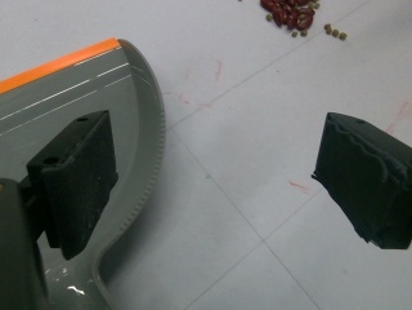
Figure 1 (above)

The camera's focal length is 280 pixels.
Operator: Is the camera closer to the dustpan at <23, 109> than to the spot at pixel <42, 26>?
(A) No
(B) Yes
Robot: (B) Yes
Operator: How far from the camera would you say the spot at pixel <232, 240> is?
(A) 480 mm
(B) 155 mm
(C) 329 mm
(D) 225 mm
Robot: (B) 155 mm
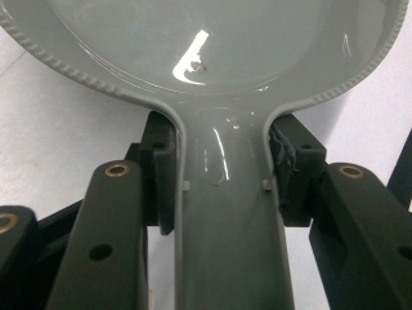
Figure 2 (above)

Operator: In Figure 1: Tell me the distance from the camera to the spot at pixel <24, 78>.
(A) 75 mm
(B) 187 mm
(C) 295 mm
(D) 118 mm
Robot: (B) 187 mm
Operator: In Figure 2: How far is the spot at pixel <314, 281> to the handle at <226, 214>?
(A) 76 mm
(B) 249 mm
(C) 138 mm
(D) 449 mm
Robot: (A) 76 mm
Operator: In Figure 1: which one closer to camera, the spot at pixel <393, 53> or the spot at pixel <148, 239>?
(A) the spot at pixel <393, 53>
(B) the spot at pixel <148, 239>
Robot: (B) the spot at pixel <148, 239>
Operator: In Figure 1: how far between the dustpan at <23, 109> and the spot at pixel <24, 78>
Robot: 25 mm
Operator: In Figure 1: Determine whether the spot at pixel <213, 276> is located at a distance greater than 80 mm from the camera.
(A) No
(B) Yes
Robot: (B) Yes
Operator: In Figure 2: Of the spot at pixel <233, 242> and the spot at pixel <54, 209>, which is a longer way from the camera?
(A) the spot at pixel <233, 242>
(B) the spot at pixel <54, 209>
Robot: (B) the spot at pixel <54, 209>
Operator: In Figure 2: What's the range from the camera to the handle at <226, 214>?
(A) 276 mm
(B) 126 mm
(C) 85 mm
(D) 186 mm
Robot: (C) 85 mm
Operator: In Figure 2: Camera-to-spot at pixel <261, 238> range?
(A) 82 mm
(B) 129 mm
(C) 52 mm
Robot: (A) 82 mm
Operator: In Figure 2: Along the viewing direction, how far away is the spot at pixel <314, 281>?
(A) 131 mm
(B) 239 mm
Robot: (A) 131 mm
